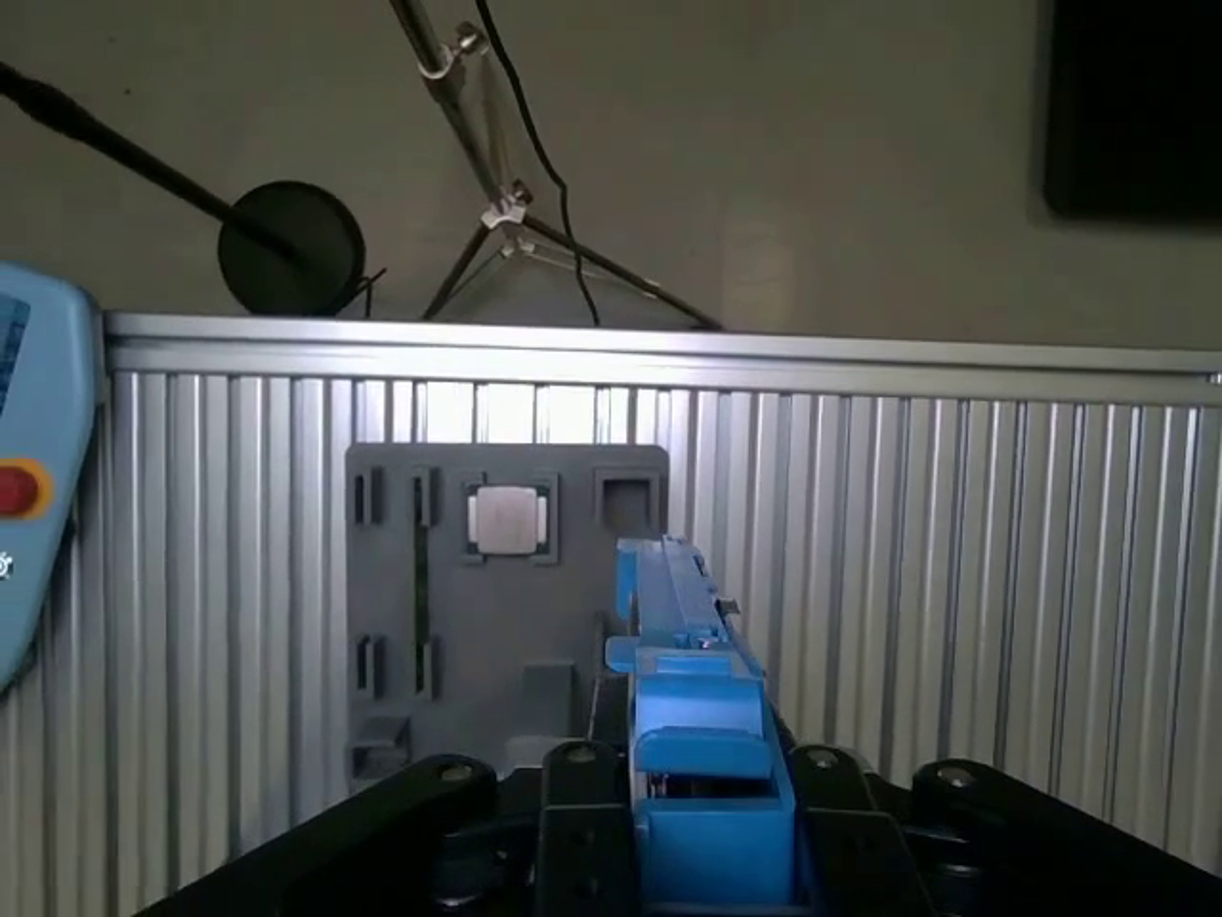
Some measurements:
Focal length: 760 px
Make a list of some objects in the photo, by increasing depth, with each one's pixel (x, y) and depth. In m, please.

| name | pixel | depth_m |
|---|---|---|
| gray plastic board | [480, 577] | 0.485 |
| metal tripod | [440, 63] | 0.547 |

